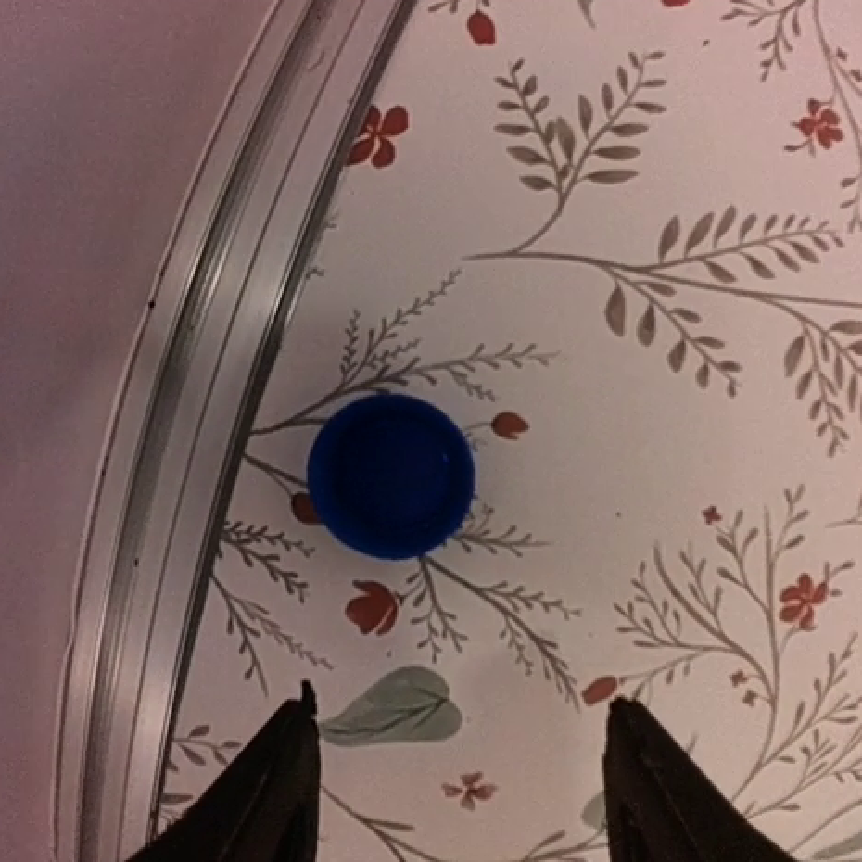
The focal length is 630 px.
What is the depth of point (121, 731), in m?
0.129
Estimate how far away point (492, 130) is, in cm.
12.8
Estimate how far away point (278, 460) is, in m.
0.128
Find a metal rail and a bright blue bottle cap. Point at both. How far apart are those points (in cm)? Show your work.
Metal rail: pixel (215, 419), depth ≈ 13.0 cm
Bright blue bottle cap: pixel (393, 479), depth ≈ 11.8 cm
Difference across the image ≈ 4.2 cm
Depth difference = 13.0 - 11.8 = 1.2 cm
Straight-line distance = sqrt(difference across the image^2 + depth difference^2) = sqrt(4.2^2 + 1.2^2) = 4.4 cm
